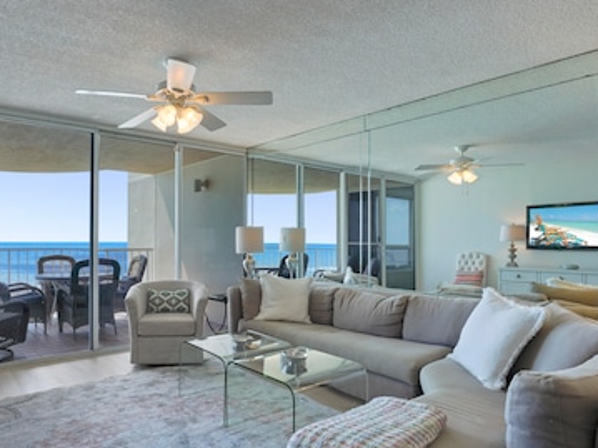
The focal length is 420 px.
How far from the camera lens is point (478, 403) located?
216 cm

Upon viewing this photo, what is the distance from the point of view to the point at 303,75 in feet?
10.9

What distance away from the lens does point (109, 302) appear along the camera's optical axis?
435cm

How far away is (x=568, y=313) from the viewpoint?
2620 millimetres

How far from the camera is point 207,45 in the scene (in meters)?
2.66

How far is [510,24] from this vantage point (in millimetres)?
2784

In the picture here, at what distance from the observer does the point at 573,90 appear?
350 centimetres

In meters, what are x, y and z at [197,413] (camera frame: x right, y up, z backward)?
(-0.70, -1.28, -2.72)

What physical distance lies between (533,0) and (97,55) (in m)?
2.52

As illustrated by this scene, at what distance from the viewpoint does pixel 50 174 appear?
396 centimetres

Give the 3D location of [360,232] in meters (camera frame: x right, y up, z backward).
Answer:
(0.61, -0.10, -4.94)

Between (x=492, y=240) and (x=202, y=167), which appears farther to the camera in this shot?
(x=202, y=167)

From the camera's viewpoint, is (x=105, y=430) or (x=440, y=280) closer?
(x=105, y=430)

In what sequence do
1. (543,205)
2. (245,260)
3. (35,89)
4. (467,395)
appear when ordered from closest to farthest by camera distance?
(467,395), (35,89), (543,205), (245,260)

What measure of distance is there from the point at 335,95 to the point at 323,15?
4.62 ft

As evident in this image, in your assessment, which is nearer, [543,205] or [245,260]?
[543,205]

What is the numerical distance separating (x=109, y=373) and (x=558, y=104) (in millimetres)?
4157

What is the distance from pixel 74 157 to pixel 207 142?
5.49ft

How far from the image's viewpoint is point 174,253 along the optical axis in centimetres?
513

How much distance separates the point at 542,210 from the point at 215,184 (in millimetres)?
3588

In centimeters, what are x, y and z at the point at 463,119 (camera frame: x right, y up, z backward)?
(134, 89, -403)

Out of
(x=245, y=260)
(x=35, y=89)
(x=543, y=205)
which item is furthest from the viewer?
(x=245, y=260)

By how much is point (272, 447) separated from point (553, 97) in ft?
10.4
